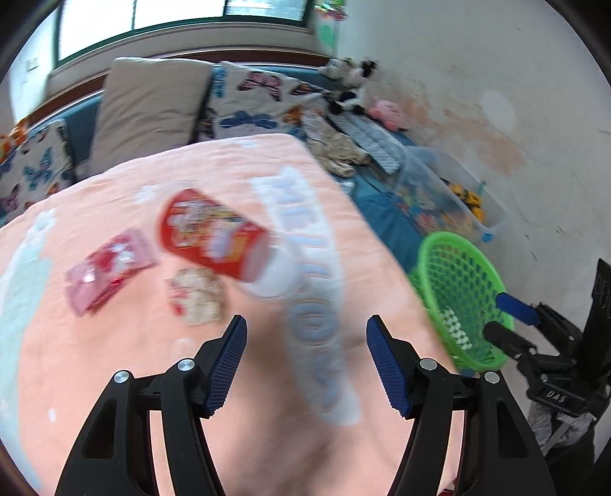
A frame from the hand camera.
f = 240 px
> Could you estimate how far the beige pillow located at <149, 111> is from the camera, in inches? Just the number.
25.6
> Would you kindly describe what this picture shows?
Black grippers with blue tips are held over a cloth-covered table with a red container and small packets on it, beside a seat with cushions, soft toys and storage containers.
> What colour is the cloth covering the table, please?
Pale pink or peach
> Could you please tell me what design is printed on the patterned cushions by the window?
Butterflies
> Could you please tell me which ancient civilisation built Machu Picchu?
Machu Picchu was built by the Inca civilisation.
